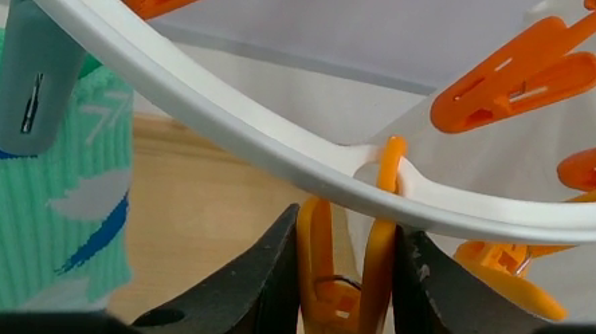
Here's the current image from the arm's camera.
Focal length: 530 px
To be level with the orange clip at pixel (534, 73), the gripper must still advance 4.3 cm.
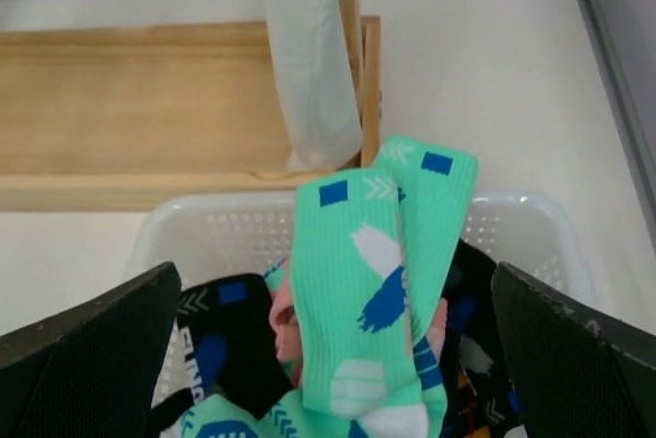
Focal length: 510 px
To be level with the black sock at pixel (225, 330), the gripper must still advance 10.5 cm.
